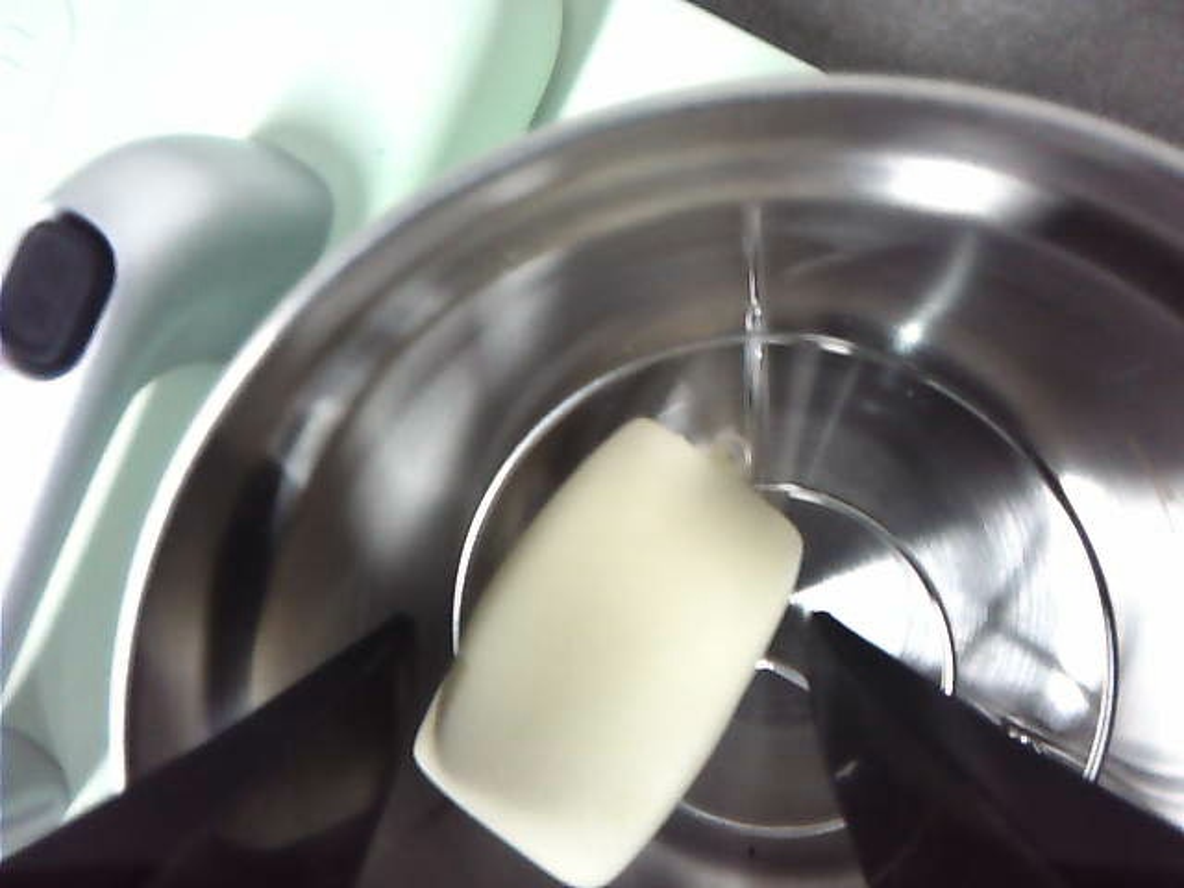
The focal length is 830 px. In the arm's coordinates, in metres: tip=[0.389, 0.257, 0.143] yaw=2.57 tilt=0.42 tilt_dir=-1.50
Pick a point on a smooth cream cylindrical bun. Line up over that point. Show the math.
Smooth cream cylindrical bun: at (611, 720)
Going straight down, the gripper lands at: (613, 642)
Gap right in the image: about 0.005 m
Gap up in the image: about -0.005 m
Image right, in the arm's axes = (cos(yaw), sin(yaw)) = (cos(2.57), sin(2.57)) = (-0.841, 0.541)
Image up, in the arm's axes = (-sin(yaw), cos(yaw)) = (-0.541, -0.841)
Move = gap right * image right + gap up * image up = 0.005 * (-0.841, 0.541) + (-0.005) * (-0.541, -0.841) = (-0.001, 0.007) m
Goal = tip + move = (0.389, 0.257) + (-0.001, 0.007) = (0.388, 0.264) m
Distance to move = sqrt((-0.001)^2 + 0.007^2) = 0.007 m
Lined up before moving (within 0.02 m)? 0.007 < 0.02, so yes
